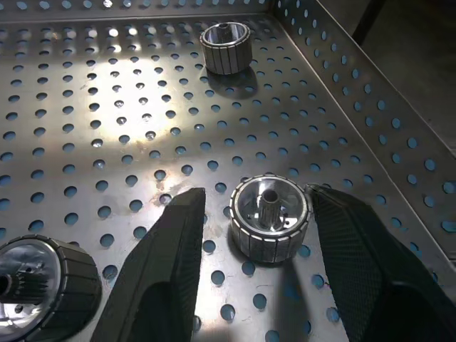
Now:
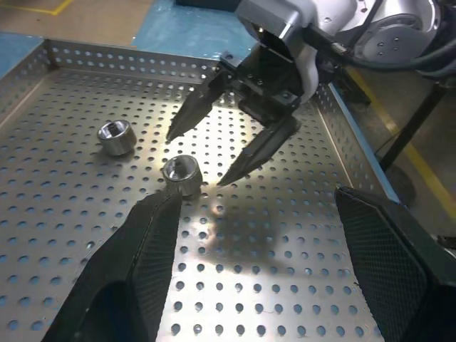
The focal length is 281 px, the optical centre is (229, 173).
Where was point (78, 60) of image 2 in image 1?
out of view
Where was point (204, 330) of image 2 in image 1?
out of view
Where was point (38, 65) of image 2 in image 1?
out of view
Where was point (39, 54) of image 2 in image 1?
out of view
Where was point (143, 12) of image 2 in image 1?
out of view
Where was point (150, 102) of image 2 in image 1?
out of view
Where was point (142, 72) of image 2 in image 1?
out of view
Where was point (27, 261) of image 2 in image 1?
out of view
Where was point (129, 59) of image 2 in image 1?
out of view
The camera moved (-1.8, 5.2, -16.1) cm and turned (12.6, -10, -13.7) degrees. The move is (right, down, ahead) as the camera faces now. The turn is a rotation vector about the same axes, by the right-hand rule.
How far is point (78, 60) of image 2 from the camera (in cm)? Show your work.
In image 1: out of view, so can't triangulate
Depth: about 38.6 cm
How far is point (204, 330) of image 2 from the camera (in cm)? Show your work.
In image 1: out of view, so can't triangulate
Depth: about 18.7 cm
